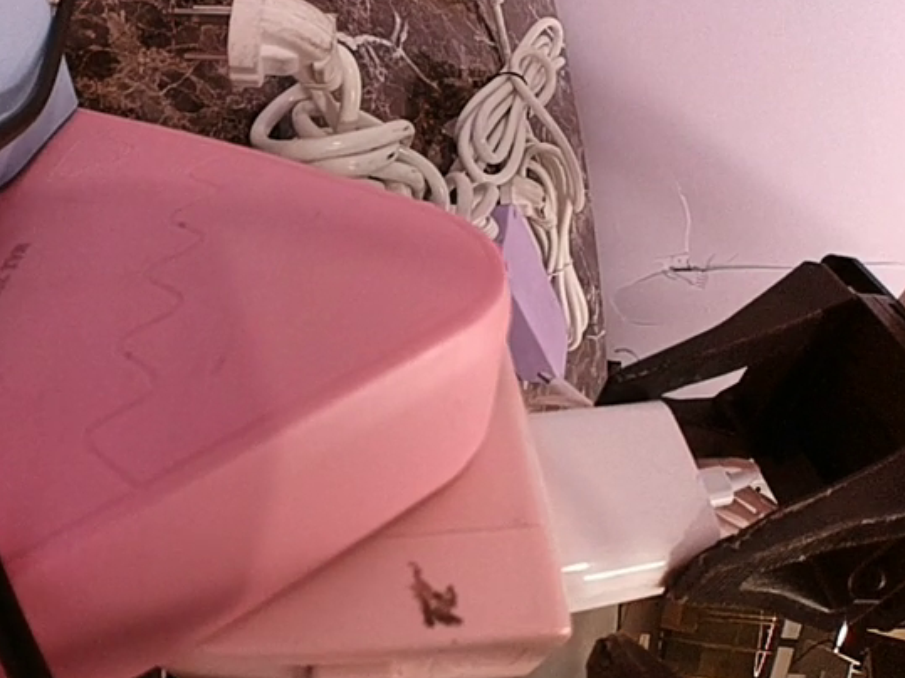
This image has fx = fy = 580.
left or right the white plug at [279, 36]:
left
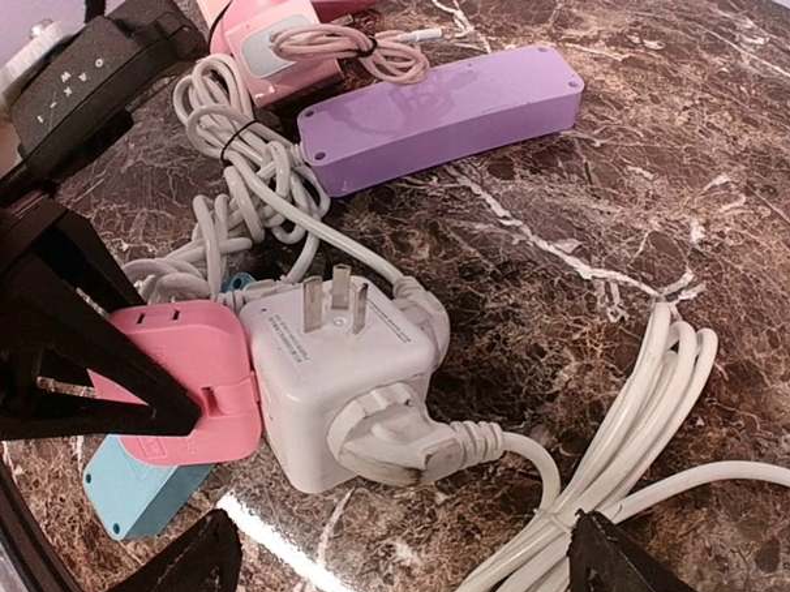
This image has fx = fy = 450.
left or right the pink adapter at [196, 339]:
left
